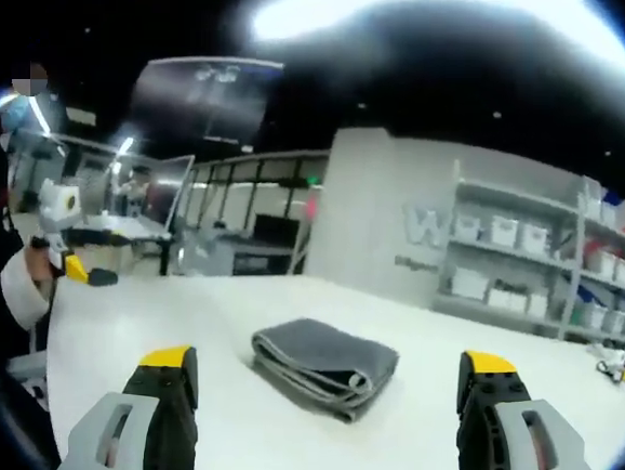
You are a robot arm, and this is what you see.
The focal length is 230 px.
**Question:** Where along the depth axis is the spot at (446, 244), counting from the camera?
**Answer:** 1.84 metres.

**Question:** How far is the spot at (446, 244) from the spot at (322, 249)?
**Answer:** 1.71 metres.

**Question:** Could you estimate how far the spot at (322, 249) is from the camera?
**Answer:** 3.16 metres.

**Question:** Say whether the spot at (311, 358) is located less than 0.2 metres from the camera that shot this. Return a boolean.
**Answer:** False

**Question:** How far is the spot at (434, 199) from me, looking through this camera?
**Answer:** 2.52 metres.

**Question:** The spot at (353, 223) or the spot at (273, 73), farther from camera?
**Answer:** The spot at (353, 223).

